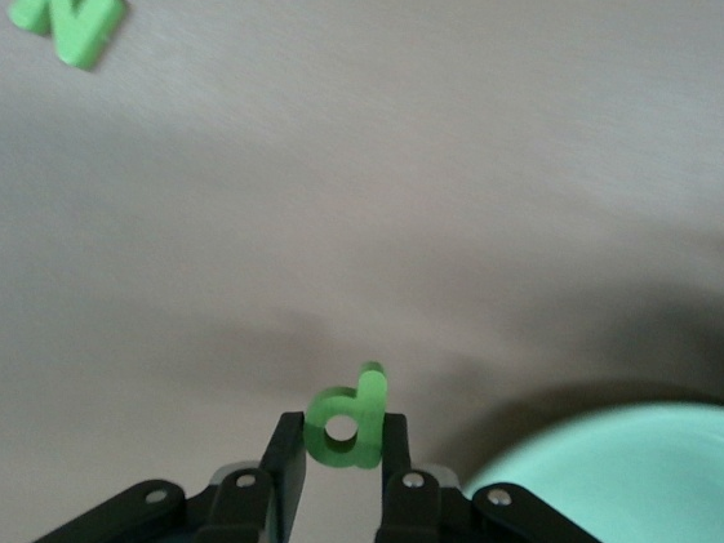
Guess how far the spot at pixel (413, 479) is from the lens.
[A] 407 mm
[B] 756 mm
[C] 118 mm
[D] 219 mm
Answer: [C]
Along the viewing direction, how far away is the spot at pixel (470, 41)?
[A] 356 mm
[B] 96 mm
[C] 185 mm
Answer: [C]
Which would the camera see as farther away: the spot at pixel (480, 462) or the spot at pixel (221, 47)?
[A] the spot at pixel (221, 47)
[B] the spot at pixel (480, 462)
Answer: [B]
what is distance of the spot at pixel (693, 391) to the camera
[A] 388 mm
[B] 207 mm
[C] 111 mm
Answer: [B]
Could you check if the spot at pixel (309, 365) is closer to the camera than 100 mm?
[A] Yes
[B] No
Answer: [B]
